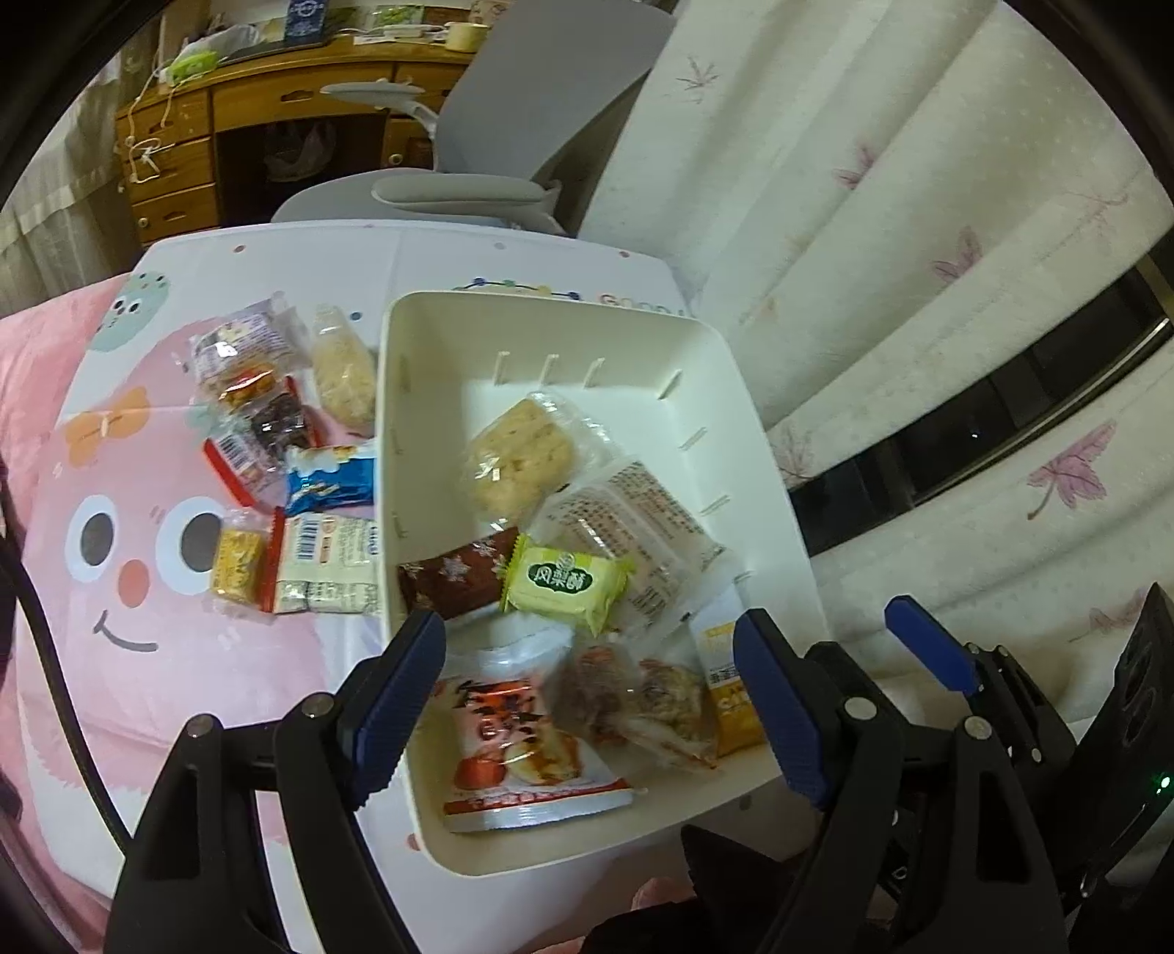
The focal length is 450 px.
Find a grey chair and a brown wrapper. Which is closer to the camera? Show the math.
Grey chair: pixel (469, 183), depth ≈ 44.6 cm
Brown wrapper: pixel (454, 580), depth ≈ 24.8 cm
Compare the depths: 24.8 < 44.6
Answer: brown wrapper
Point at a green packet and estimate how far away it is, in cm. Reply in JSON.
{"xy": [569, 580], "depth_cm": 25.2}
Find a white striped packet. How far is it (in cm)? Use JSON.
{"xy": [331, 562], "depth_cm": 23.8}
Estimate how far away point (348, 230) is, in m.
0.375
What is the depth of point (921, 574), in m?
0.225
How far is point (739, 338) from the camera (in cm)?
40.0
